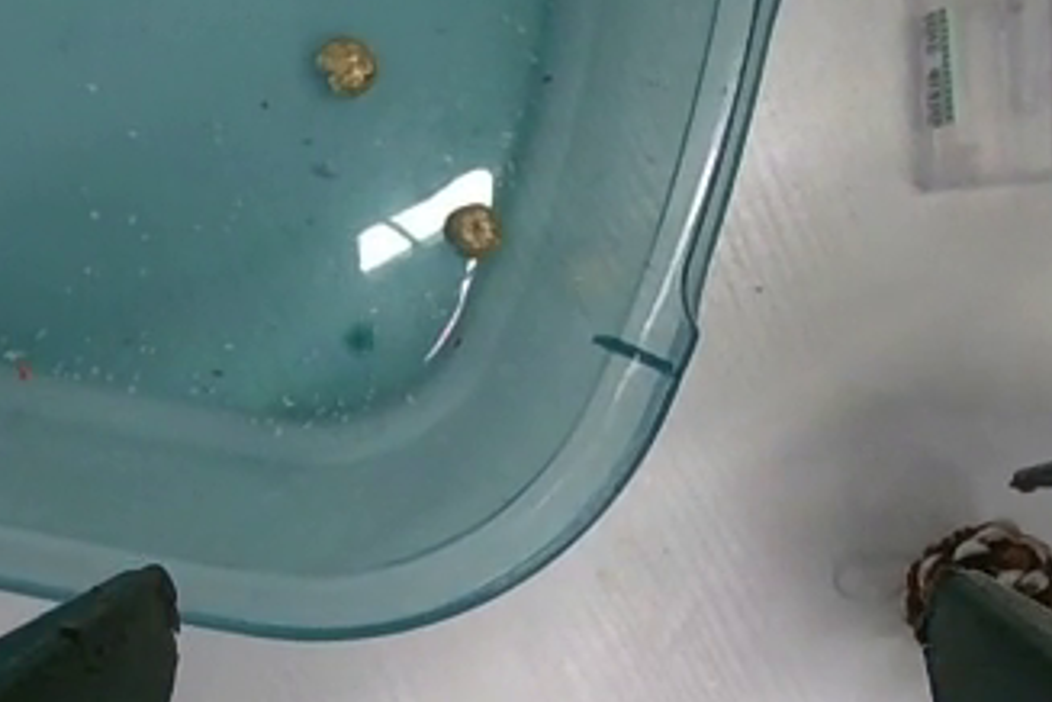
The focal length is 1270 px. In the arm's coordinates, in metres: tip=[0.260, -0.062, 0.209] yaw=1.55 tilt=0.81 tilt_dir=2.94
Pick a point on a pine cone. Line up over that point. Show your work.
Pine cone: at (1008, 552)
Going straight down, the gripper lands at: (421, 447)
Error right in the picture ≈ 0.158 m
Error up in the picture ≈ -0.029 m
Picture right, in the arm's axes = (cos(yaw), sin(yaw)) = (cos(1.55), sin(1.55)) = (0.021, 1.000)
Picture up, in the arm's axes = (-sin(yaw), cos(yaw)) = (-1.000, 0.021)
Move = error right × picture right + error up × picture up = 0.158 × (0.021, 1.000) + (-0.029) × (-1.000, 0.021) = (0.032, 0.157) m
Goal = tip + move = (0.260, -0.062) + (0.032, 0.157) = (0.292, 0.095) m
Distance to move = √(0.032² + 0.157²) = 0.160 m
Lined up to begin with (within 0.02 m)? 0.160 ≥ 0.02, so no
